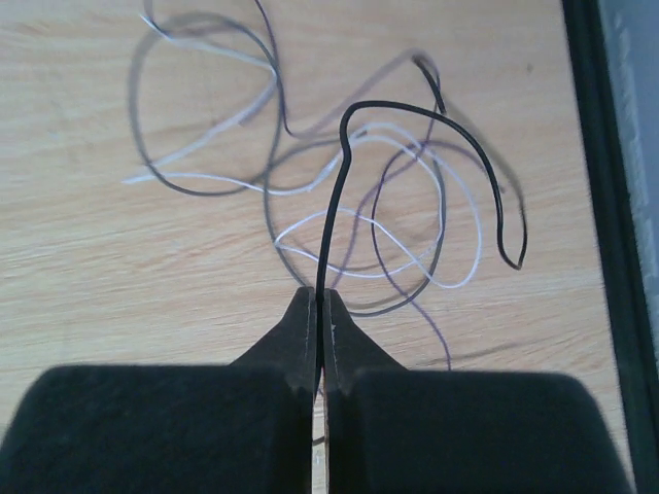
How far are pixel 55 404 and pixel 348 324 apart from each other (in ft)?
0.26

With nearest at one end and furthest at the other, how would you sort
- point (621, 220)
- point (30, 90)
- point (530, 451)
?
point (530, 451), point (30, 90), point (621, 220)

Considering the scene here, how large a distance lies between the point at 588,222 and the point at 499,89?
0.399 feet

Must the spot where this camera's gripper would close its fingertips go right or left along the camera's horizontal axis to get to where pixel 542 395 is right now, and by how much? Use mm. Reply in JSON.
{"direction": "right", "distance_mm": 23}

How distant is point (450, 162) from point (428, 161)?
16 millimetres

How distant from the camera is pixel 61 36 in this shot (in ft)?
0.91

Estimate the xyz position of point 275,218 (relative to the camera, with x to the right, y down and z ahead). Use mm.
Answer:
(-40, -22, 289)

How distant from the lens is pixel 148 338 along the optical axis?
285mm

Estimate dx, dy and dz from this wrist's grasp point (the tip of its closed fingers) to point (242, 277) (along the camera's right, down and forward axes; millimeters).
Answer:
(-58, 2, 140)

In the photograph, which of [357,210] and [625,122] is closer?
[357,210]

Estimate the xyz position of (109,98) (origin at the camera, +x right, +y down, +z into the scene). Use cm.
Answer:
(-15.6, -10.6, 28.1)

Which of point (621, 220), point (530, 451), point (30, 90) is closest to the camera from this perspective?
point (530, 451)

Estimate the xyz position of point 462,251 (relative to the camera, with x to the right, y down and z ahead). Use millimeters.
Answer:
(97, 2, 298)

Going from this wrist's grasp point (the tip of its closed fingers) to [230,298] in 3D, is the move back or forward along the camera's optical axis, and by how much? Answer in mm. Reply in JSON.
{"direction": "forward", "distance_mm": 140}

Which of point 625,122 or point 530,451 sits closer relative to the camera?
point 530,451

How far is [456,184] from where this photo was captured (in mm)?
297

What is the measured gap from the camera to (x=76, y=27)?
10.96 inches

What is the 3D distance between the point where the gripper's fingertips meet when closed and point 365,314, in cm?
15.1

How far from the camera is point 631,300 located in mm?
325

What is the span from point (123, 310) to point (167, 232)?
0.06 m

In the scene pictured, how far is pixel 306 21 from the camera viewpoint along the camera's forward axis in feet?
0.95

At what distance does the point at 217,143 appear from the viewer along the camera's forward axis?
0.939 ft

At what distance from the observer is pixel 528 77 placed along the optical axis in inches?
11.81

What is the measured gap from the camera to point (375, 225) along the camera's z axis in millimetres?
294

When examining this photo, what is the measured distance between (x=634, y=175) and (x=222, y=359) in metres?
0.36

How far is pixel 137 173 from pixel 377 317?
0.20 m
